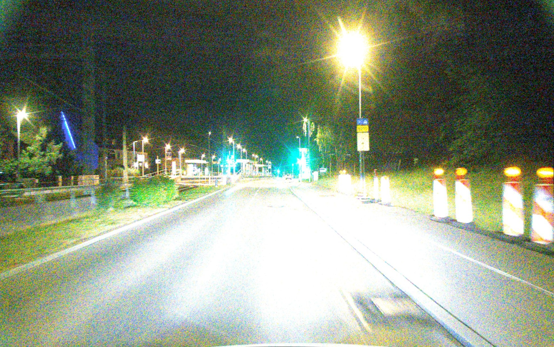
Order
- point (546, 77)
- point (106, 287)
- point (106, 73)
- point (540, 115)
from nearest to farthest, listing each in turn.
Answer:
point (106, 287), point (106, 73), point (540, 115), point (546, 77)

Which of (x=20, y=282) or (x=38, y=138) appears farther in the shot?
(x=38, y=138)

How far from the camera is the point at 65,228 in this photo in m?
11.3

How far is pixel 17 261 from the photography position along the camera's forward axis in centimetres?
753

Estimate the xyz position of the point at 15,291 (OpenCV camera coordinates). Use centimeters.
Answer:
(-344, 148, 601)

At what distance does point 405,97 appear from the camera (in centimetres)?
4269

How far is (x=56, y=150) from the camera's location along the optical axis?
44.6m

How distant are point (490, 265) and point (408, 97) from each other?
37115 millimetres

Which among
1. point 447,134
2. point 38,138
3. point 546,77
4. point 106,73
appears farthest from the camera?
point 38,138

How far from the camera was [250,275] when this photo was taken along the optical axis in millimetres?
7129

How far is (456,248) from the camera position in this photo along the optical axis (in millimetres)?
8954

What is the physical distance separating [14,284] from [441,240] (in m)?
8.00

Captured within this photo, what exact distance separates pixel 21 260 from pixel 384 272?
19.2 ft

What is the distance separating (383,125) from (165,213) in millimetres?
32635

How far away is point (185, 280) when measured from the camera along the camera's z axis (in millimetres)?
6764

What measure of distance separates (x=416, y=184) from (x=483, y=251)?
14.1 meters

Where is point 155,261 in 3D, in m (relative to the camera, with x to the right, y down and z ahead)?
(-2.19, 1.51, 8.14)

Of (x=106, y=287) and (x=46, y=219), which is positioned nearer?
(x=106, y=287)

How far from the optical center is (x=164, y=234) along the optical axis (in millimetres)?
11749

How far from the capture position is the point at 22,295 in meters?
5.86

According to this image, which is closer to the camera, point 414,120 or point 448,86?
point 448,86

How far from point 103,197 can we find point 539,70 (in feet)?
62.6

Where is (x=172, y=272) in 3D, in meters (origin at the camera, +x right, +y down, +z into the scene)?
(-1.70, 1.52, 7.27)
